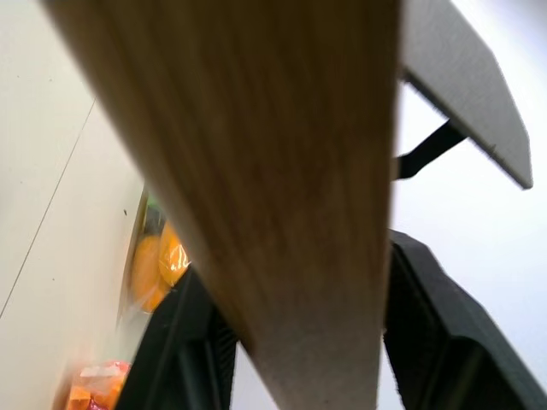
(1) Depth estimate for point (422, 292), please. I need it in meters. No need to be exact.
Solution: 0.06 m
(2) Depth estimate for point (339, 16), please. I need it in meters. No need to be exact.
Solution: 0.04 m
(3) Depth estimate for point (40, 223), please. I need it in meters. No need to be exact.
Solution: 0.27 m
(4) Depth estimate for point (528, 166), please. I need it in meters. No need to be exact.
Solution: 0.13 m
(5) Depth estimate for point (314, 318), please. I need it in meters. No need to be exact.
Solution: 0.06 m
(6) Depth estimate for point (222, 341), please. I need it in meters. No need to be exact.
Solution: 0.06 m
